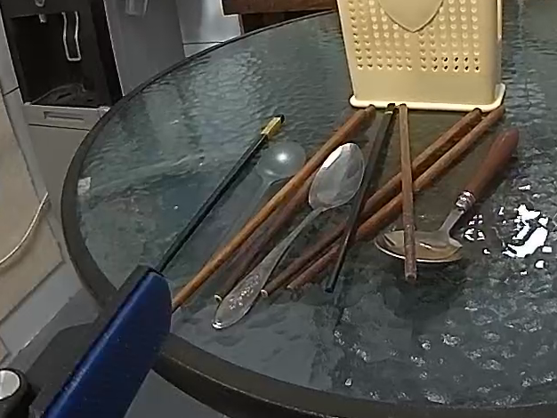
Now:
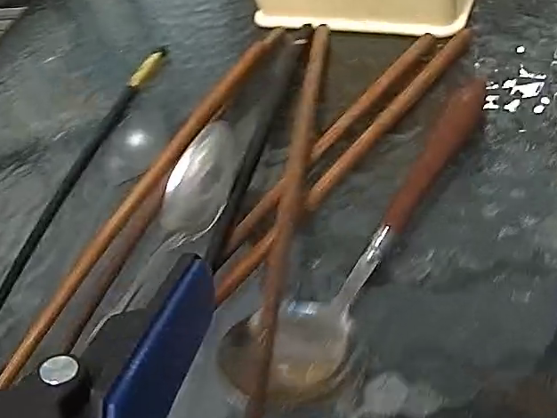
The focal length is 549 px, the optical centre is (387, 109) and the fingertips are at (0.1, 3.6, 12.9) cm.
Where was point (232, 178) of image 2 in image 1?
[363, 174]
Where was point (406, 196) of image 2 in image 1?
[479, 182]
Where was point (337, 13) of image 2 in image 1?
[412, 97]
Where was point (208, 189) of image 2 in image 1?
[352, 175]
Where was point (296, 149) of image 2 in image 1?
[404, 159]
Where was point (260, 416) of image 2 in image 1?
[415, 262]
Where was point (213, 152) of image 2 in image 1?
[350, 157]
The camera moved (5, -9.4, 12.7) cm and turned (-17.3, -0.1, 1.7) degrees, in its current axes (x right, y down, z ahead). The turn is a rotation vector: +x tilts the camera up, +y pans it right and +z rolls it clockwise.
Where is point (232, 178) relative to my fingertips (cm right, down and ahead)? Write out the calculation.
Match in image 1: (363, 174)
Lens distortion: small
Without the rotation = (363, 174) rotated by (17.3, 0.1, -1.7) degrees = (363, 7)
Parallax in y = 7 - 178 = -171 px
Pixels from centre = 7 - 109 = -102 px
Depth = (focal length * move down - pixels from centre * move ahead) / parallax = (549 * (-9.4) - (-102) * 12.7) / (-171) = (-5160.6 - (-1295.4)) / (-171) = -3865.2 / (-171) = 22.6 cm
Right of the camera: about -6.6 cm
Down from the camera: about 2.9 cm
Offset = (right, down, depth) - fingertips = (-6.6, 2.9, 22.6) - (0.1, 3.6, 12.9) = (-6.7, -0.7, 9.7) cm
Between the fingers? no
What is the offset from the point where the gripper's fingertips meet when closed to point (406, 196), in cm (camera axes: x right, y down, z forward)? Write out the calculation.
Match in image 1: (479, 182)
Lens distortion: small
Without the rotation = (479, 182) rotated by (17.3, 0.1, -1.7) degrees = (480, 12)
Parallax in y = 12 - 196 = -184 px
Pixels from centre = 12 - 109 = -97 px
Depth = (focal length * move down - pixels from centre * move ahead) / parallax = (549 * (-9.4) - (-97) * 12.7) / (-184) = (-5160.6 - (-1231.9)) / (-184) = -3928.7 / (-184) = 21.4 cm
Right of the camera = (x - centre x) * depth / focal length = (406 - 387) * 21.4 / 549 = 0.7 cm
Down from the camera = (y - centre y) * depth / focal length = (196 - 109) * 21.4 / 549 = 3.4 cm
Offset = (right, down, depth) - fingertips = (0.7, 3.4, 21.4) - (0.1, 3.6, 12.9) = (0.6, -0.2, 8.5) cm
Between the fingers? no
